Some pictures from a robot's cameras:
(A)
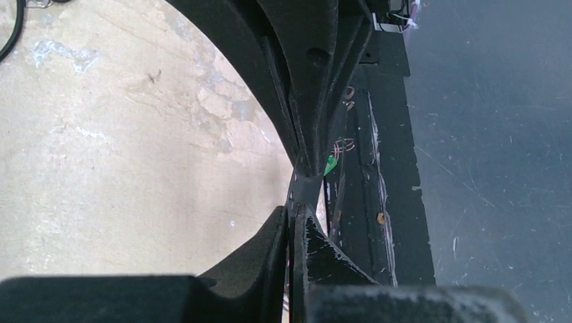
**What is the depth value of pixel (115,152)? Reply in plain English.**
Estimated at 357 millimetres.

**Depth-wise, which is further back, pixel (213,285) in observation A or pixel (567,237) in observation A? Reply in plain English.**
Pixel (567,237) in observation A is the more distant one.

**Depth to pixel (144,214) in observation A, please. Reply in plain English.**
Roughly 345 millimetres.

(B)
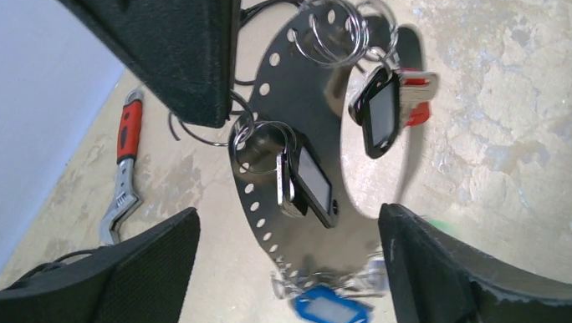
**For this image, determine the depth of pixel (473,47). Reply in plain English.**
The camera is 340 millimetres from pixel (473,47).

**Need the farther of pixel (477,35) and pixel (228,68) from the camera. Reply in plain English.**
It would be pixel (477,35).

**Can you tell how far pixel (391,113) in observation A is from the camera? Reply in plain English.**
422 millimetres from the camera.

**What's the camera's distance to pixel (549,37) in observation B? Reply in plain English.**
Roughly 307 millimetres.

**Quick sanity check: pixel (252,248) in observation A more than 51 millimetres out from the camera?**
Yes.

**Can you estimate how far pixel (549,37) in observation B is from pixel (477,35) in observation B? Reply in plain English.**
About 62 millimetres apart.

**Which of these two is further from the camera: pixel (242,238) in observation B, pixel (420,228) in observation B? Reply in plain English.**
That would be pixel (242,238) in observation B.

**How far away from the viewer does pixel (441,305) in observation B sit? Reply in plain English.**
Somewhere near 95 millimetres.

